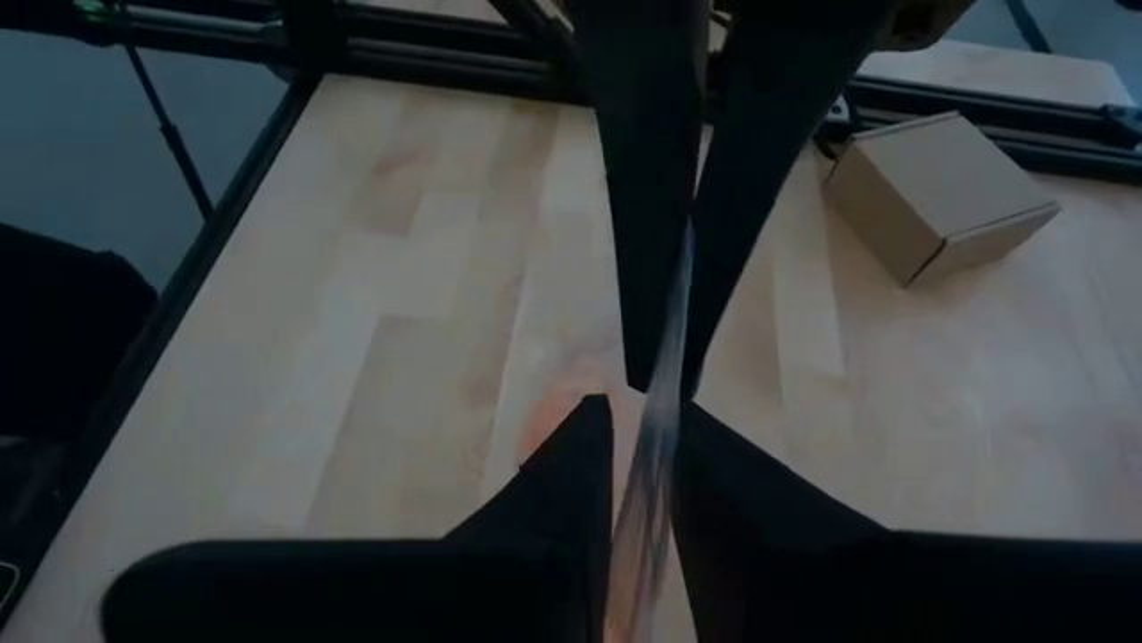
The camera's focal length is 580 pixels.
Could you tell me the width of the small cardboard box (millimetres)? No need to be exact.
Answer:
119
